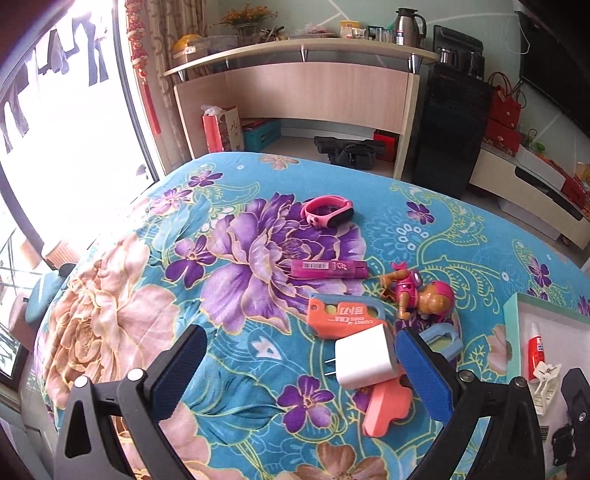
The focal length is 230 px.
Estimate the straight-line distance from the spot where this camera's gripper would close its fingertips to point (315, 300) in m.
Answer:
0.07

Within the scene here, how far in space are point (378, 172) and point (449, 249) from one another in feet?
3.41

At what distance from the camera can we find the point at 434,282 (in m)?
0.19

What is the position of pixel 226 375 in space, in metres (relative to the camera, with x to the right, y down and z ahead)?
(-0.063, 0.099, 0.170)

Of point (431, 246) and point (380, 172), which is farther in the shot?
point (380, 172)

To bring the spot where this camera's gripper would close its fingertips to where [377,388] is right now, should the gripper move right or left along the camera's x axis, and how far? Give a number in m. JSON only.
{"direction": "right", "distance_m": 0.061}

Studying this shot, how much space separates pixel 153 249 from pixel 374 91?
1318 mm

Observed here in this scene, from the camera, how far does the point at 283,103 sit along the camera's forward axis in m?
1.22

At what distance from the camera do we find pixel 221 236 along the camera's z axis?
27.6 cm

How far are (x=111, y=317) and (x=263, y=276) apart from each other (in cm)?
19.8

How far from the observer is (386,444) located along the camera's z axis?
0.13m

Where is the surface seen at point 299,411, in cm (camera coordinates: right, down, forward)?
(0.0, 11.9, 15.0)

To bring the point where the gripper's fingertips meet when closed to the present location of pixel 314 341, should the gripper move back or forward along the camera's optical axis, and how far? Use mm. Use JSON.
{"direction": "forward", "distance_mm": 63}

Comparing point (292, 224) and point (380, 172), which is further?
point (380, 172)

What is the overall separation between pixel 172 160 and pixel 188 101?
16.48 inches

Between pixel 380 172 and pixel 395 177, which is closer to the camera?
pixel 395 177

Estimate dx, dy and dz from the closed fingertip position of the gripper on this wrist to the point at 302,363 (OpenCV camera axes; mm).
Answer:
(3, 53, 48)

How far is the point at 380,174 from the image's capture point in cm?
113.0

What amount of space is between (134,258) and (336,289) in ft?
0.87

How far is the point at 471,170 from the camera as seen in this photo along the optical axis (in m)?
0.89

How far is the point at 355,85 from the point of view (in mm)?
972

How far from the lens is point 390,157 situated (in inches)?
47.47

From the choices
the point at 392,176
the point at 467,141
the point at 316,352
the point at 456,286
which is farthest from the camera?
the point at 392,176

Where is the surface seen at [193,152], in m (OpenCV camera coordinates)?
(-0.677, -0.687, 1.209)

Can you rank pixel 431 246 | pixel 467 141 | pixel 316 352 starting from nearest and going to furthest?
pixel 316 352
pixel 431 246
pixel 467 141

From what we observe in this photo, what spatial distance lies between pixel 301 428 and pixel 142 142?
167.7 cm

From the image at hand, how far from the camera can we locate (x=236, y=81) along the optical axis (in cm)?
115.8
